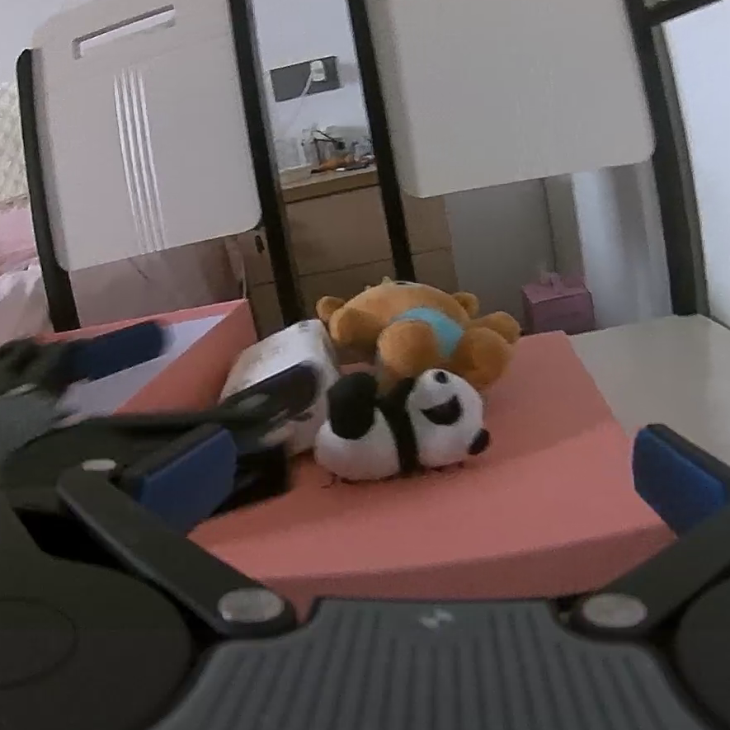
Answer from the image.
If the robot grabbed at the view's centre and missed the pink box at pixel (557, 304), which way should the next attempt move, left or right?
Right.
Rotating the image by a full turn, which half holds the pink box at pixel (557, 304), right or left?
Right.
